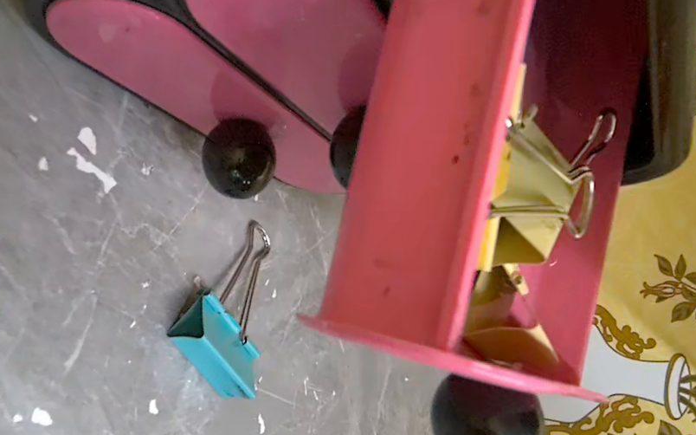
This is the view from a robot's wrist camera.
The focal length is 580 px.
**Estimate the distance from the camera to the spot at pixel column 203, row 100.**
8.5 inches

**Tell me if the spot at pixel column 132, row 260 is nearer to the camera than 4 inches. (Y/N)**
N

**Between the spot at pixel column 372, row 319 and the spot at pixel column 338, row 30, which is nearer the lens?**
the spot at pixel column 372, row 319

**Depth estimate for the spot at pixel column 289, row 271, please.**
13.2 inches

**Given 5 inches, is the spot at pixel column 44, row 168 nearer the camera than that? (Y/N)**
N

